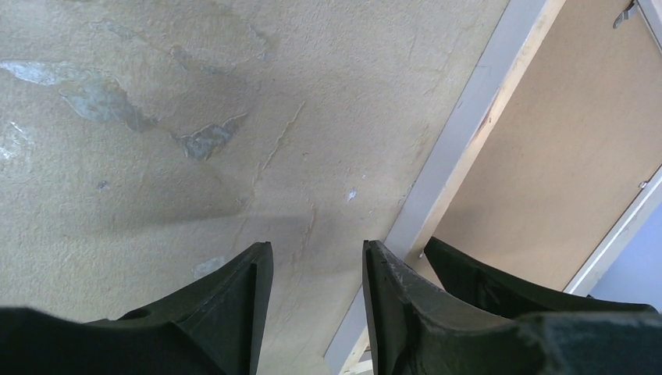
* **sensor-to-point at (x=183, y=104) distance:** 125 mm.
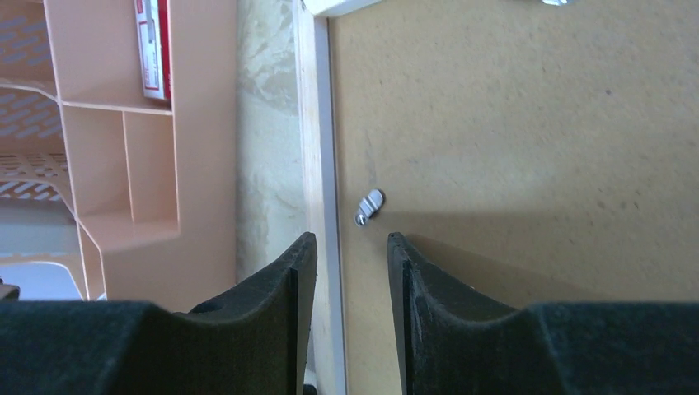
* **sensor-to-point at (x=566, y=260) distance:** 117 mm.
